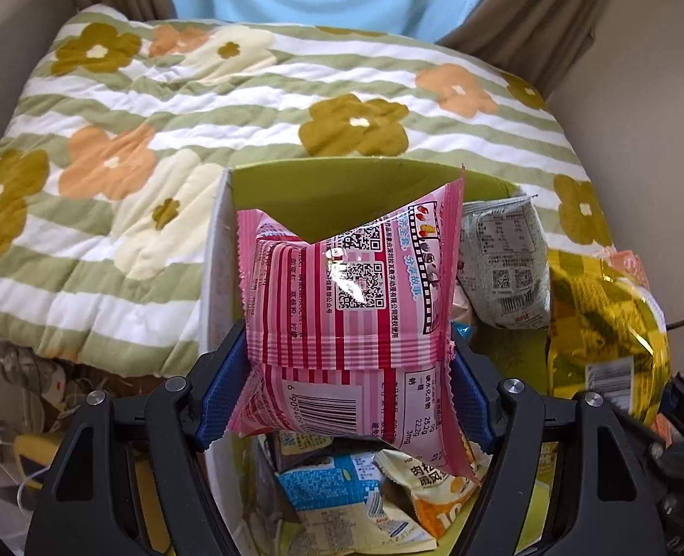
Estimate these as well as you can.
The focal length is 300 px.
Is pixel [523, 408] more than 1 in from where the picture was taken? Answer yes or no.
yes
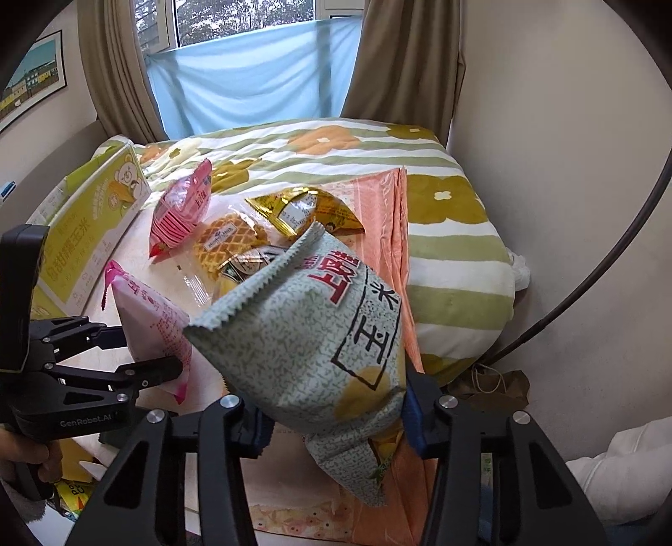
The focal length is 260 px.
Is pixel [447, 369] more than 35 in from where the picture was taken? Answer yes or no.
no
